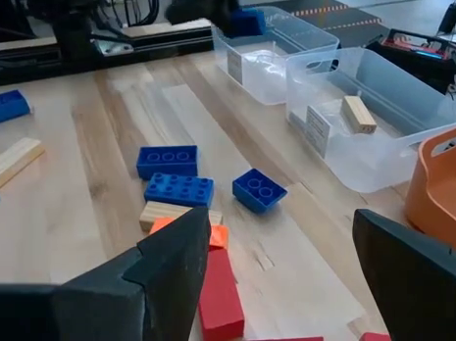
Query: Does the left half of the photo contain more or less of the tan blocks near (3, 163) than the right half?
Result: more
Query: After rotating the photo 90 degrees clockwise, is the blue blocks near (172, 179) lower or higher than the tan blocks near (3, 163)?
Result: lower
